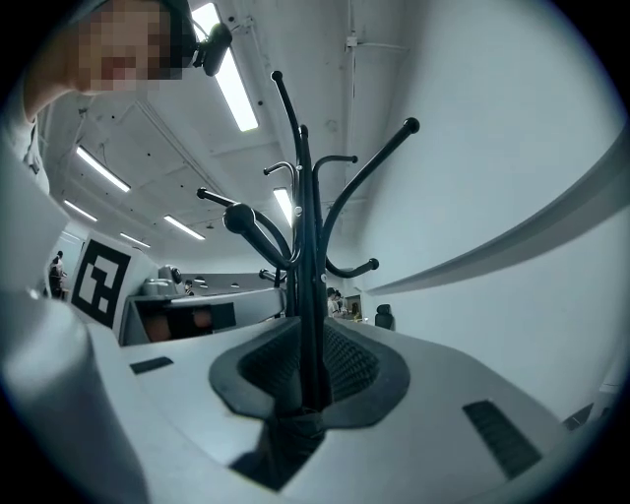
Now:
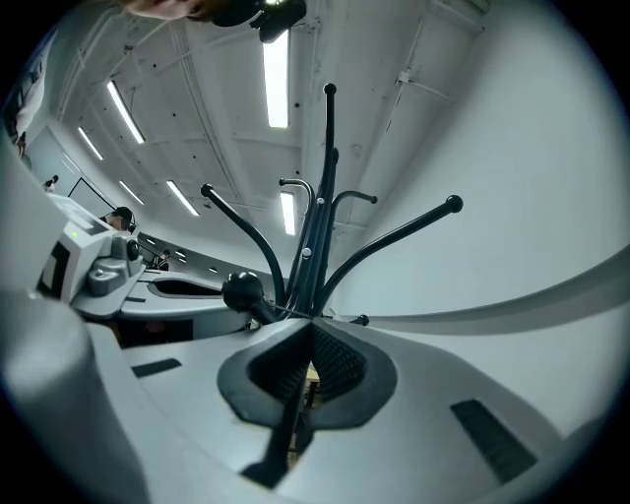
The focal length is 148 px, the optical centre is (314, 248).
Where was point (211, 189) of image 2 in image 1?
[205, 191]
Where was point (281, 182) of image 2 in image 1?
[265, 172]
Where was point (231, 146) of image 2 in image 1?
[213, 163]
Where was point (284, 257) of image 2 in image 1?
hidden
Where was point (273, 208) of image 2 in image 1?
[271, 208]
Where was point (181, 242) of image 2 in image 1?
[197, 269]
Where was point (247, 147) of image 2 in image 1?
[228, 159]
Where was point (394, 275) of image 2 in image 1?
[405, 234]
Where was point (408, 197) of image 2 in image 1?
[396, 155]
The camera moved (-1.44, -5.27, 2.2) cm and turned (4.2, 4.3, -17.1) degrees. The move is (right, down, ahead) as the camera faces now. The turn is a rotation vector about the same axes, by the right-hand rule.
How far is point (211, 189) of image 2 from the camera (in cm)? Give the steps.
Match in image 1: (205, 191)
Lens distortion: too large to triangulate
Depth ≈ 20.5 cm
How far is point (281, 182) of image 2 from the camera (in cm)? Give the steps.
Match in image 1: (265, 172)
Lens distortion: too large to triangulate
Depth ≈ 40.0 cm
